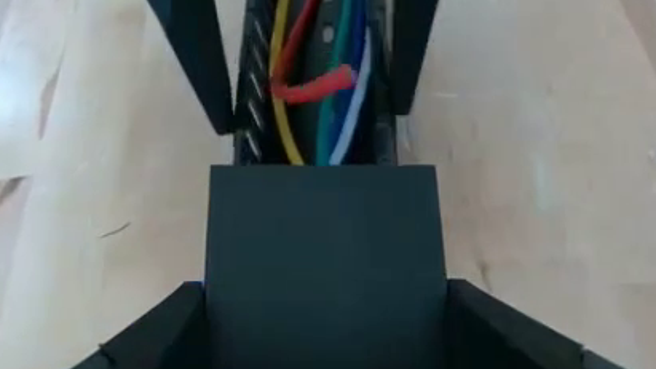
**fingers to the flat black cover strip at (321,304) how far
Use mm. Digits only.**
13

